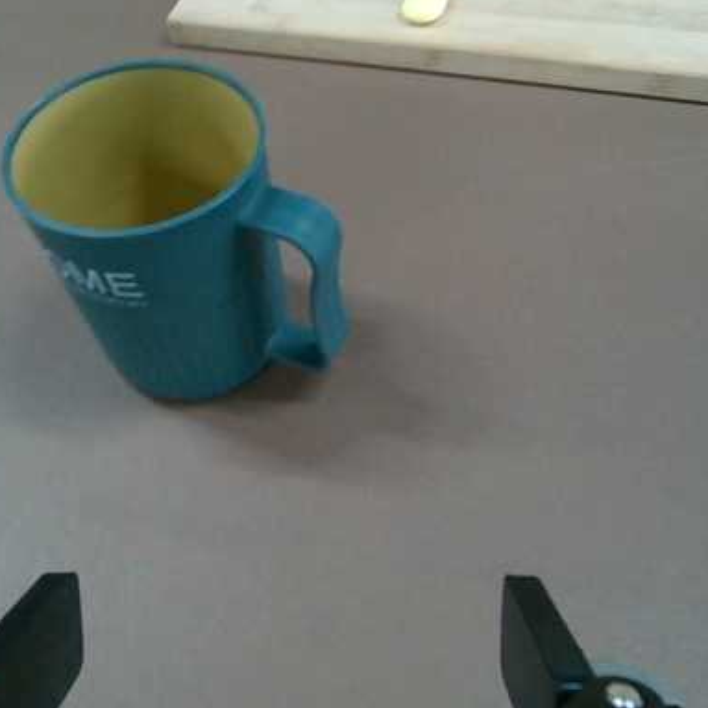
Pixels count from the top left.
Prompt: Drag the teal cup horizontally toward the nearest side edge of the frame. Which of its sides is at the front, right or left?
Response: left

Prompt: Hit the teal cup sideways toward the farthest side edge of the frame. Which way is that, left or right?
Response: right

